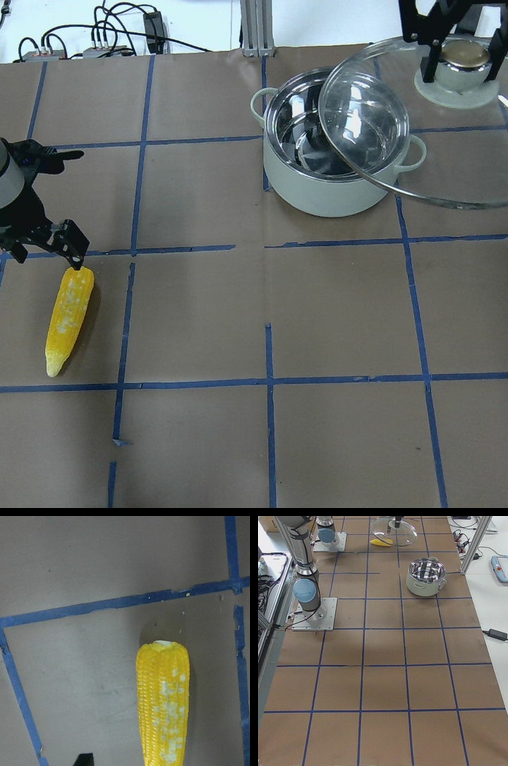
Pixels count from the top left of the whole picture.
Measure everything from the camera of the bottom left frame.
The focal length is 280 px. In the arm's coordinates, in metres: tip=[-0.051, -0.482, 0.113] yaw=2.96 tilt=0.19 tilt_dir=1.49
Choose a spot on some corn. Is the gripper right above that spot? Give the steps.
Corn: at (163, 713)
Where the gripper would land: (167, 702)
Offset right in the picture ≈ -0.003 m
Offset up in the picture ≈ -0.010 m
Picture right, in the arm's axes = (cos(yaw), sin(yaw)) = (cos(2.96), sin(2.96)) = (-0.984, 0.181)
Picture up, in the arm's axes = (-sin(yaw), cos(yaw)) = (-0.181, -0.984)
Move = offset right × picture right + offset up × picture up = -0.003 × (-0.984, 0.181) + (-0.010) × (-0.181, -0.984) = (0.005, 0.009) m
Target = tip + move = (-0.051, -0.482) + (0.005, 0.009) = (-0.046, -0.473) m
Length of the move = √(0.005² + 0.009²) = 0.010 m
Lined up (within 0.02 m)? 0.010 < 0.02, so yes
